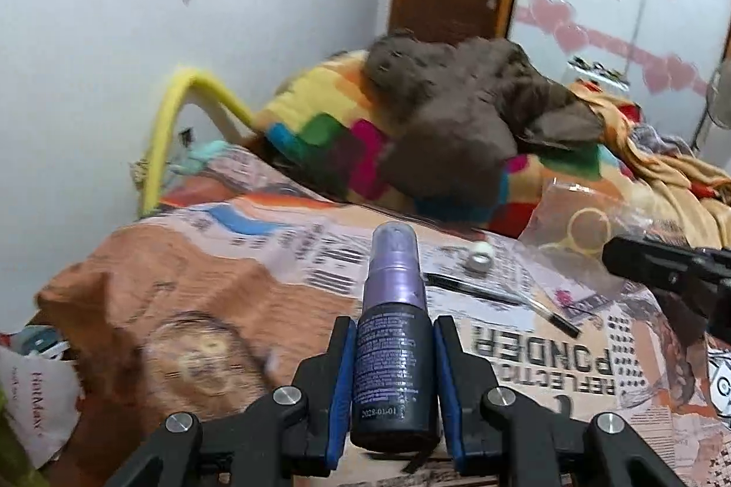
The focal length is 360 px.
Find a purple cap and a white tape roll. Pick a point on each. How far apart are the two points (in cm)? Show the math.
Purple cap: at (395, 272), depth ≈ 12.7 cm
White tape roll: at (479, 258), depth ≈ 47.3 cm
Offset across the image ≈ 11.3 cm
Depth offset = 47.3 − 12.7 = 34.6 cm
Distance = √(offset across the image² + depth offset²) = √(11.3² + 34.6²) = 36.4 cm
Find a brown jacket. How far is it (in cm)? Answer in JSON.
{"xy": [466, 117], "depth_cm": 51.9}
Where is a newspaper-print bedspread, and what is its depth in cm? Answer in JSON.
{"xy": [254, 282], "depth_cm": 41.2}
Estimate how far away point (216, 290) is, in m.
0.38
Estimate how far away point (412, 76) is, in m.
0.64
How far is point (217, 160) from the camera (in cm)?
65.4
